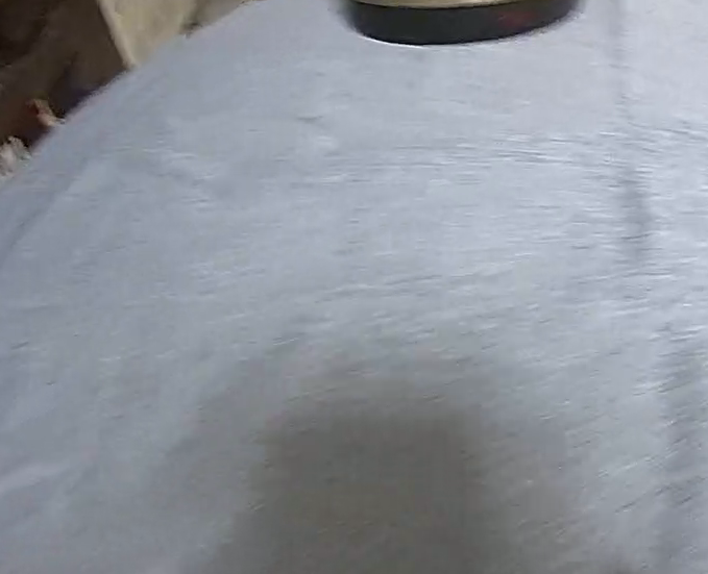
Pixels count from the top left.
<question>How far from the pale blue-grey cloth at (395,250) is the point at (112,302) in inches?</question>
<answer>The direct distance between the point at (112,302) and the pale blue-grey cloth at (395,250) works out to 4.9 inches.</answer>
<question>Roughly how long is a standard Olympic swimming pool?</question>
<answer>50 metres.</answer>
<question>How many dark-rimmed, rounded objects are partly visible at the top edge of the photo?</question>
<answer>Just one.</answer>
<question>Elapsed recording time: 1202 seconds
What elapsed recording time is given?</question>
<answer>The elapsed recording time is 1202 seconds.</answer>
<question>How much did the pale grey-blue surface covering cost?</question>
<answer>The photo can't tell.</answer>
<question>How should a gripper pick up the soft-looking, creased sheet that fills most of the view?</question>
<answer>Pinch a fold or edge of it gently and lift slowly so it doesn't snag or drag other things along.</answer>
